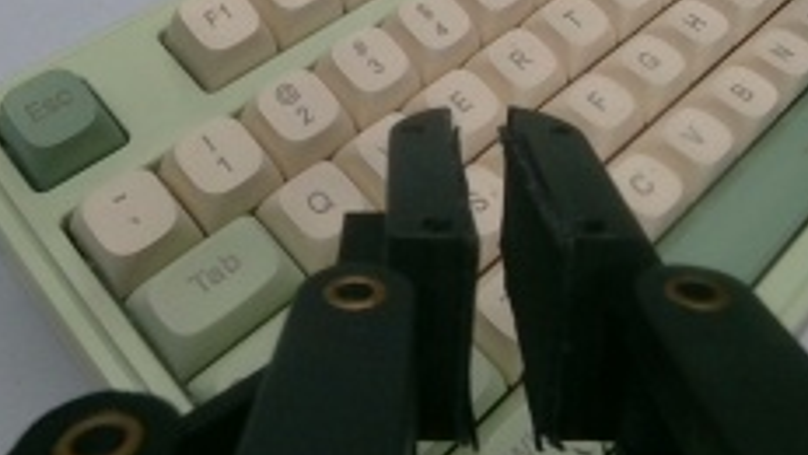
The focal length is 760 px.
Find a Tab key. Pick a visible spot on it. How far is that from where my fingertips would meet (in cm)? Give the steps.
Where the fingertips would meet: pixel (463, 180), depth ~ 11.4 cm
Tab key: pixel (215, 274), depth ~ 13.2 cm
Ahead = object depth - fingertip depth = 13.2 - 11.4 = 1.8 cm
Right of the fingertips ~ -4.2 cm
Down from the fingertips ~ 1.8 cm
Total distance = sqrt(ahead**2 + right**2 + down**2) = sqrt(1.8**2 + (-4.2)**2 + 1.8**2) = 4.9 cm
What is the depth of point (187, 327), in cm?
12.7
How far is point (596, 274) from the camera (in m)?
0.068
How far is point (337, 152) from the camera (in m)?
0.154
